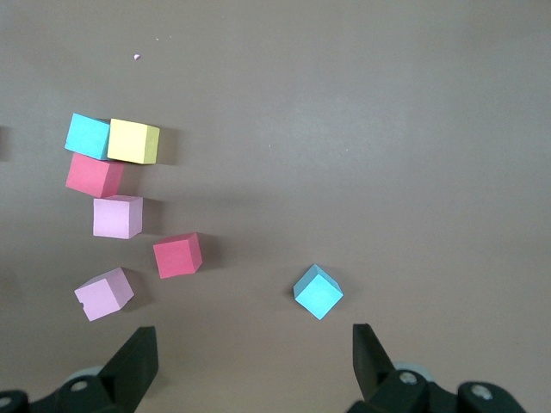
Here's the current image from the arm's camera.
Operator: At what distance from the camera does pixel (510, 15) appear?
Robot: roughly 55.9 cm
Operator: Q: distance between pixel (517, 340) and pixel (128, 264)?
Robot: roughly 76.2 cm
Operator: how far is pixel (452, 224) from pixel (510, 15) in real life
Robot: roughly 36.7 cm
